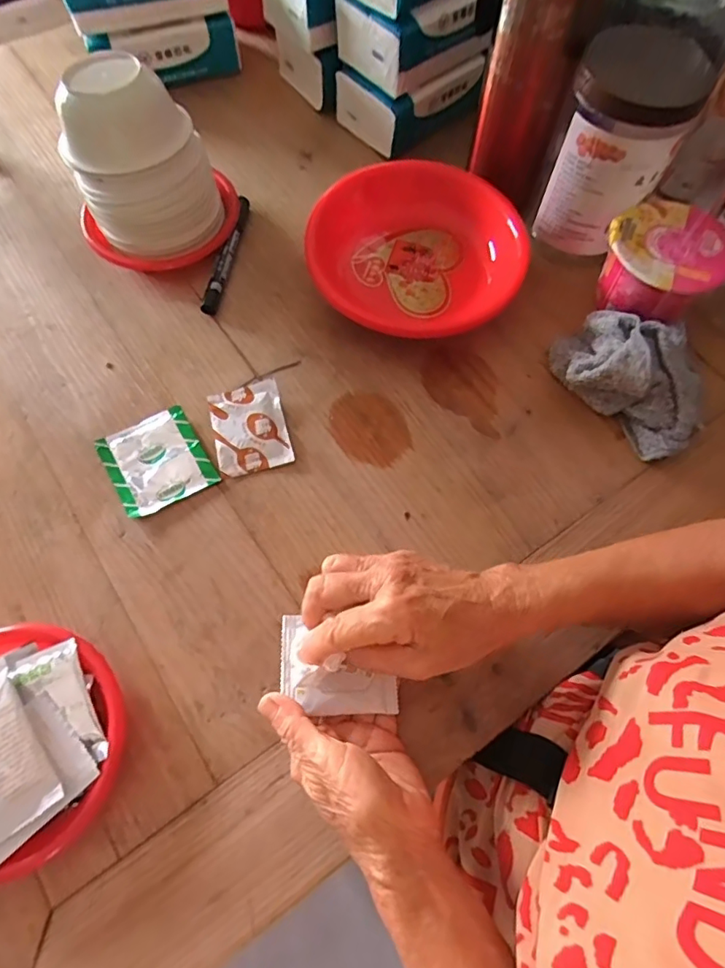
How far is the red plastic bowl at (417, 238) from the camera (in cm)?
47.5
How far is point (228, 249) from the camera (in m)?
0.489
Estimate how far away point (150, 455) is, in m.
0.419
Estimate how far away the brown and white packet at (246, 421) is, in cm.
43.4
